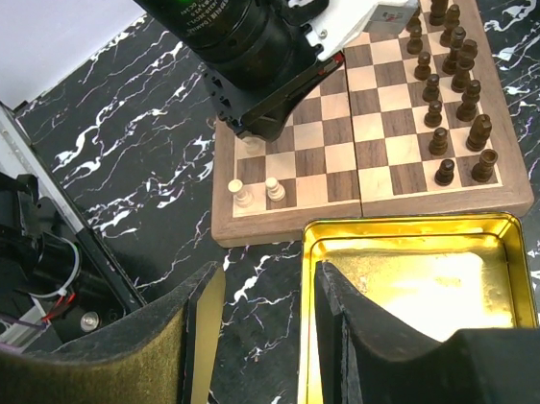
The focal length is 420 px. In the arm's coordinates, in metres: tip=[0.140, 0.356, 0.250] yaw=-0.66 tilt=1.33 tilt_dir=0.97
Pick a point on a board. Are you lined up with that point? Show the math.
Board: pixel (351, 162)
Spot straight below the gripper: (342, 356)
Offset right in the image ≈ 0.024 m
Offset up in the image ≈ 0.172 m
Image right, in the arm's axes = (cos(yaw), sin(yaw)) = (cos(-0.66), sin(-0.66)) = (0.790, -0.613)
Image up, in the arm's axes = (-sin(yaw), cos(yaw)) = (0.613, 0.790)
Move = offset right × image right + offset up × image up = 0.024 × (0.790, -0.613) + 0.172 × (0.613, 0.790) = (0.124, 0.121) m
Goal = tip + move = (0.140, 0.356) + (0.124, 0.121) = (0.264, 0.477) m
Length of the move = √(0.124² + 0.121²) = 0.173 m
Lined up (within 0.02 m)? 0.173 ≥ 0.02, so no
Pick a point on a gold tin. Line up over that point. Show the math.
Gold tin: pixel (438, 266)
Spot straight below the gripper: (342, 356)
Offset right in the image ≈ 0.089 m
Offset up in the image ≈ 0.071 m
Image right, in the arm's axes = (cos(yaw), sin(yaw)) = (cos(-0.66), sin(-0.66)) = (0.790, -0.613)
Image up, in the arm's axes = (-sin(yaw), cos(yaw)) = (0.613, 0.790)
Move = offset right × image right + offset up × image up = 0.089 × (0.790, -0.613) + 0.071 × (0.613, 0.790) = (0.114, 0.002) m
Goal = tip + move = (0.140, 0.356) + (0.114, 0.002) = (0.254, 0.358) m
Length of the move = √(0.114² + 0.002²) = 0.114 m
Lined up to begin with (within 0.02 m)? 0.114 ≥ 0.02, so no
